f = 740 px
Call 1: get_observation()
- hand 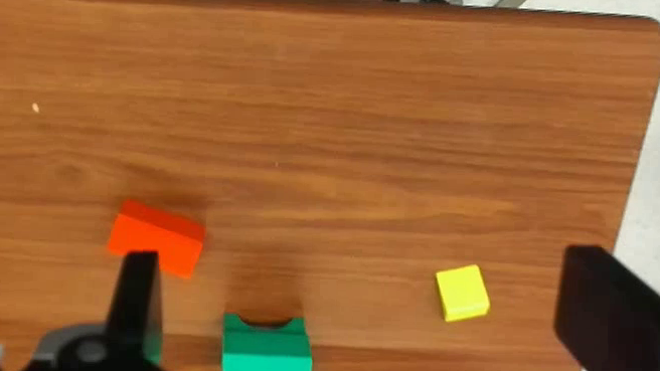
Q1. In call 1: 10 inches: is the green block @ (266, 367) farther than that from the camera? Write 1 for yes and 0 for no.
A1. 1

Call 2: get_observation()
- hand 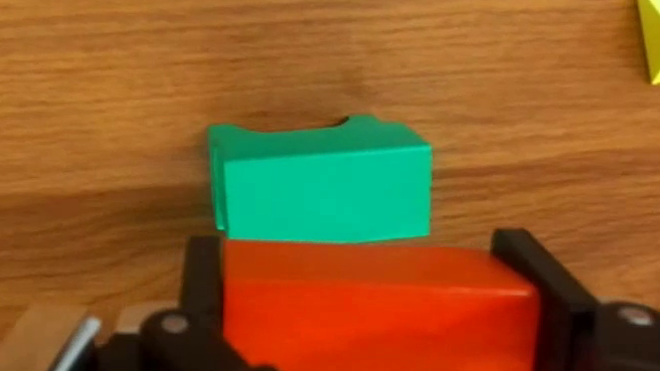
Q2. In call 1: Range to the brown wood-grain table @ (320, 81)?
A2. approximately 19.1 inches

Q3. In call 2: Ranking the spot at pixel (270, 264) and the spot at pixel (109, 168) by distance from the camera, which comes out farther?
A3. the spot at pixel (109, 168)

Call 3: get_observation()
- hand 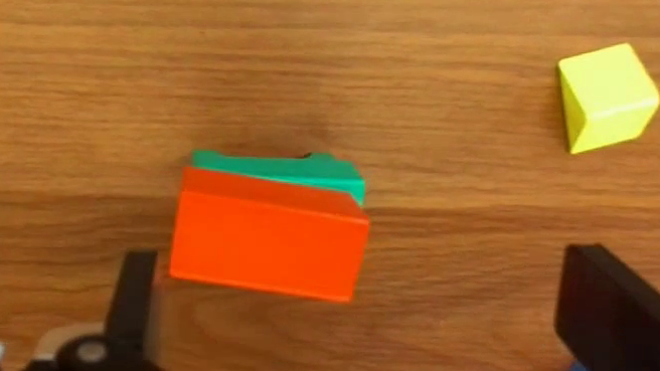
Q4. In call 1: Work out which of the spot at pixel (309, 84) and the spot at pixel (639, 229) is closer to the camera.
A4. the spot at pixel (309, 84)

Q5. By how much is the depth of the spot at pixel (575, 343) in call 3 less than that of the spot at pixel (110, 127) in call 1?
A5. 12.8 inches

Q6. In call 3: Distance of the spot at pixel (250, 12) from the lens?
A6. approximately 11.7 inches

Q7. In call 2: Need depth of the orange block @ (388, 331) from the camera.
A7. approximately 5.7 inches

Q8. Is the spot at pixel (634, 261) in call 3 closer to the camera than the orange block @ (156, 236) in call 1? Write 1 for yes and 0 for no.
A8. 1

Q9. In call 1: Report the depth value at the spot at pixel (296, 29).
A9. approximately 18.5 inches

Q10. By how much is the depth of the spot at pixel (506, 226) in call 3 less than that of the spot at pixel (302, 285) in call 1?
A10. 8.0 inches

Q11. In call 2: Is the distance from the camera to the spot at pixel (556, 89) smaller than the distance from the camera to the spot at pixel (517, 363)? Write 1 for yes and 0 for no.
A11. 0

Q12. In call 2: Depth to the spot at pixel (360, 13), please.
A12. approximately 10.1 inches

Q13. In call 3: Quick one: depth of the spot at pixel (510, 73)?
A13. approximately 12.5 inches

